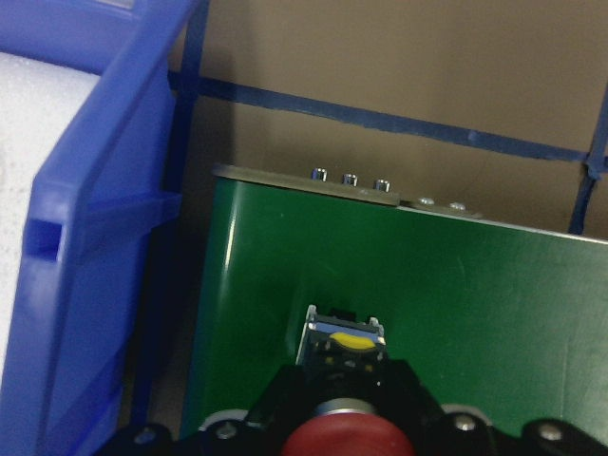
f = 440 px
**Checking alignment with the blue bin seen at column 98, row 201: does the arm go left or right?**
left

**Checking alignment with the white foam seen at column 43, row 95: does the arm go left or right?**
left

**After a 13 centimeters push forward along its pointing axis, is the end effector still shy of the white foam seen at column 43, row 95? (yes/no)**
no

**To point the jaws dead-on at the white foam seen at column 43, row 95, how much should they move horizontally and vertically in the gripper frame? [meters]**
0.14 meters to the left / 0.12 meters up

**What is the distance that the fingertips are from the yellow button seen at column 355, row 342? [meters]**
0.02 meters

